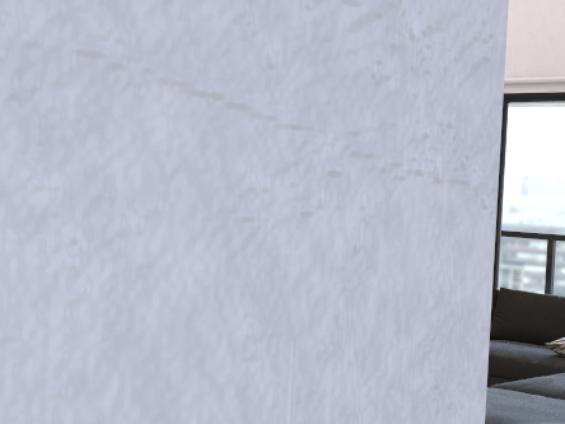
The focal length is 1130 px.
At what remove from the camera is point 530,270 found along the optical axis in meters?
8.28

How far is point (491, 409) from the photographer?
5014 mm

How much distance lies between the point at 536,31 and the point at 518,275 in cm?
174

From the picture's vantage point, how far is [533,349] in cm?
712

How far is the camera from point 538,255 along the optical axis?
324 inches

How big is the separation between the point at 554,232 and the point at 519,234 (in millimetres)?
263

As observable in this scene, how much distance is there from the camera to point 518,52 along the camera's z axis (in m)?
8.27

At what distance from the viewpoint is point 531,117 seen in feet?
27.2

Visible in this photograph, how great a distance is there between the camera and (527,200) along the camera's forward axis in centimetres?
830

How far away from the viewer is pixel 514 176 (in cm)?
836

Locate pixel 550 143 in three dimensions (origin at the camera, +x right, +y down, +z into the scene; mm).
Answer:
(1869, -485, 8198)

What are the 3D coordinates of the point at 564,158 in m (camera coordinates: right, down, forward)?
(1.95, -0.37, 8.13)

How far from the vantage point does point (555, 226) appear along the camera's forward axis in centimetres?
816

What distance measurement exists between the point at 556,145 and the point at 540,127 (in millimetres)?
180

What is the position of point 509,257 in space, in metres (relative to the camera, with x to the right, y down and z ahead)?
(1.63, 0.33, 8.38)
